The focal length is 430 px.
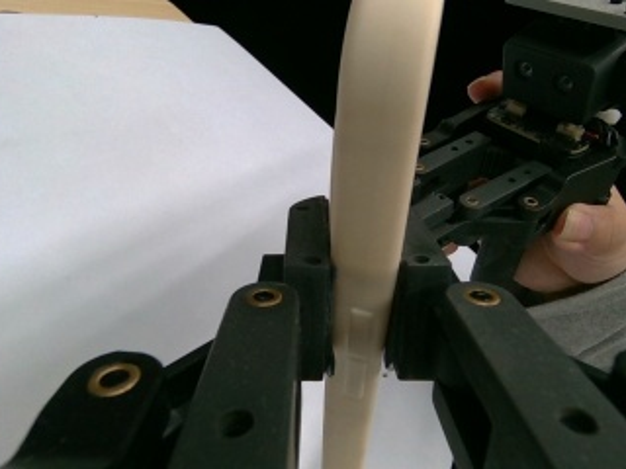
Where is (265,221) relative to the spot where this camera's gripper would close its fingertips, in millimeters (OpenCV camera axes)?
(-53, -13, 253)

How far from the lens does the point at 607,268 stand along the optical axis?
219 millimetres

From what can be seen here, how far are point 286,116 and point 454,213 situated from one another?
1.250 feet

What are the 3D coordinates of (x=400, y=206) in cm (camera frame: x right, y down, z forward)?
(1.5, -0.5, 7.4)

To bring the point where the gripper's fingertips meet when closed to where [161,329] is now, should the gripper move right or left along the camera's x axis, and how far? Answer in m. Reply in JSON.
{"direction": "left", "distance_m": 0.101}

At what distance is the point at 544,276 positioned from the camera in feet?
0.811

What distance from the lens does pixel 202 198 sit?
13.43 inches

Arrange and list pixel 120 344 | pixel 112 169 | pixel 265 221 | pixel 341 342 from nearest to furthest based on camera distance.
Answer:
pixel 341 342, pixel 120 344, pixel 112 169, pixel 265 221

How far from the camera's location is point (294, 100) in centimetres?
55.6

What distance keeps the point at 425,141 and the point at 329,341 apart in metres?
0.142

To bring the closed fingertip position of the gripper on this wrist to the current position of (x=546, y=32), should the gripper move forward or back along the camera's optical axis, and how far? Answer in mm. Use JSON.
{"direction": "forward", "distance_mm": 61}

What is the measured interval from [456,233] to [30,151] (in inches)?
10.74

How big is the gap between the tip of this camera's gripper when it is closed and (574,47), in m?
0.127

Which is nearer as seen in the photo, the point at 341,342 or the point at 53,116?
the point at 341,342

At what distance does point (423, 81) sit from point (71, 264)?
243mm

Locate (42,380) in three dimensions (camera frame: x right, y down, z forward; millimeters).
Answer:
(-127, 68, 201)

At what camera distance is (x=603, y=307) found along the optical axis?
24.1 cm

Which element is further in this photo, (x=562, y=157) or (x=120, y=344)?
(x=120, y=344)

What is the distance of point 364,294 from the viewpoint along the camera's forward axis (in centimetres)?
8.2

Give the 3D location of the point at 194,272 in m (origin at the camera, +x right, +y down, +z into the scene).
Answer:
(-0.080, 0.026, 0.290)

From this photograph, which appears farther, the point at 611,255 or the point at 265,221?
the point at 265,221

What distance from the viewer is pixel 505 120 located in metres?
0.194

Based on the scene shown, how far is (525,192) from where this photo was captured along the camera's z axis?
0.170 meters

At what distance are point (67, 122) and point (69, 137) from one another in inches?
0.70

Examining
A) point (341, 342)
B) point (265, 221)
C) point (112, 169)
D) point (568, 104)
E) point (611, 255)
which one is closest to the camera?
point (341, 342)

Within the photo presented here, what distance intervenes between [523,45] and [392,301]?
145 millimetres

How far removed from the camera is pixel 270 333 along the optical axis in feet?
0.216
